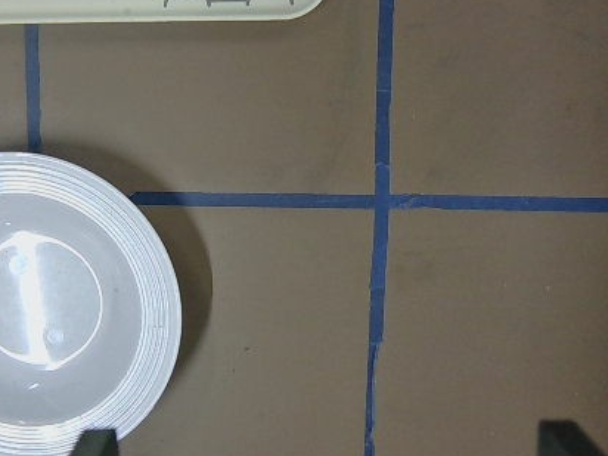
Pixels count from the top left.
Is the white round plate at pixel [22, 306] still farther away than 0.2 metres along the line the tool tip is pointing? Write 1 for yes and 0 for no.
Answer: 1
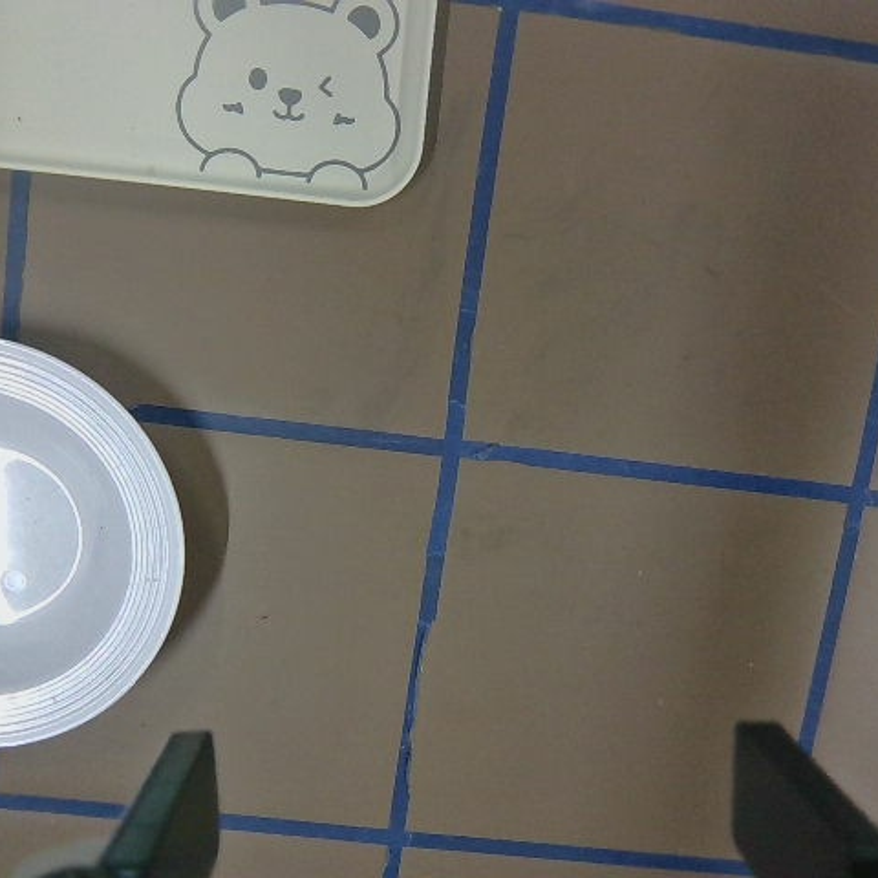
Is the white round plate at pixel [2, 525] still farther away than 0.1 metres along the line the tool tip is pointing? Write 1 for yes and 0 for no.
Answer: 1
